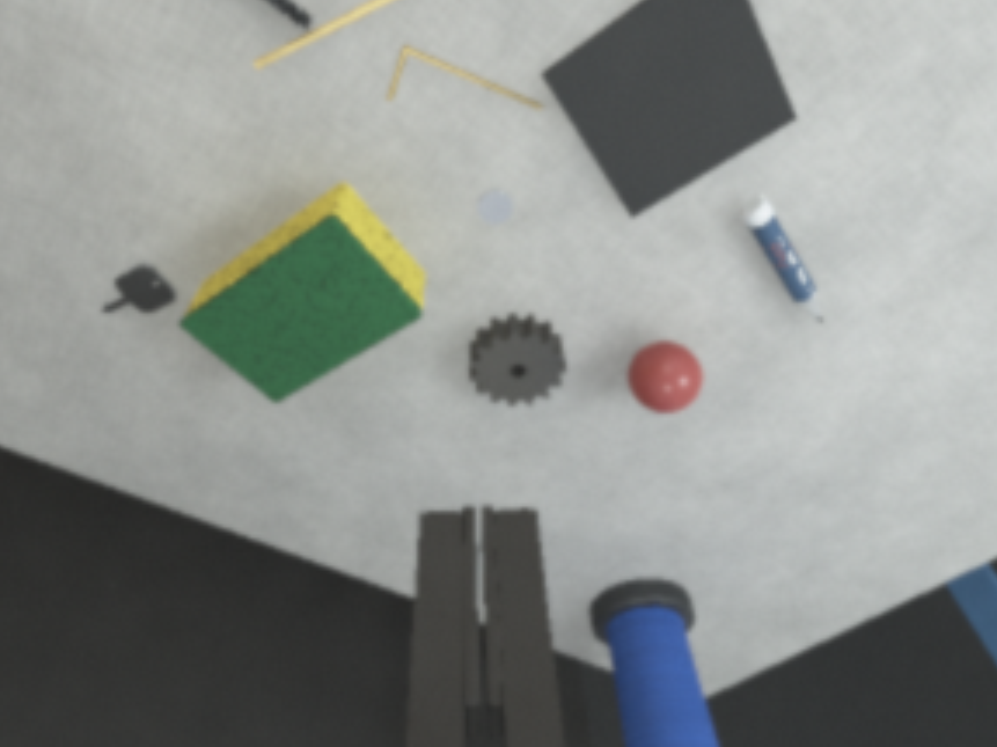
1. For alignment with the ball, is a rightward move of the end effector required? Answer yes or no.
Yes.
2. Looking down the gripper's axis, how far ahead of the tips is the hex key @ x=456, y=74?
Approx. 23.5 centimetres.
3. Left or right of the gripper: the gear?
Right, no doubt.
4. How far away along the pointing direction is the ball from the gripper fingertips?
Around 19.7 centimetres forward.
5. How far in the gripper's pointing direction does the sponge @ x=307, y=297 lie beyond the fingertips?
Roughly 19.5 centimetres.
6. Estimate depth: the gear.
About 37.3 centimetres from the camera.
7. Would the gripper still be short of the marker after advancing 50 centimetres in the direction it points? Answer yes or no.
No.
